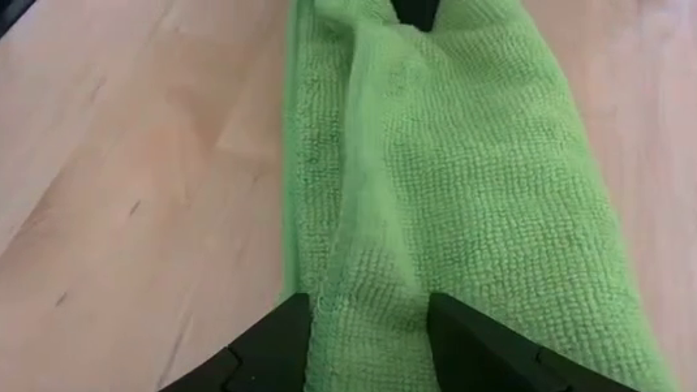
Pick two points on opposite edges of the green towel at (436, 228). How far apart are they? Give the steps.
Real span: about 9.0 cm
Edges: (286, 240), (613, 215)
Span in the image = sqrt((613 - 286)^2 + (240 - 215)^2) = 328 px
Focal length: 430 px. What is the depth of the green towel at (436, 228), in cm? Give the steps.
Depth = focal length * real span / span in the image = 430 * 9.0 / 328 = 11.8 cm
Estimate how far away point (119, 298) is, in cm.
12.4
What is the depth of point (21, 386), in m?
0.112
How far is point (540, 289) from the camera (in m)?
0.102
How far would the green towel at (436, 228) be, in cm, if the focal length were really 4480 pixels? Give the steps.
Depth = focal length * real span / span in the image = 4480 * 9.0 / 328 = 122.9 cm
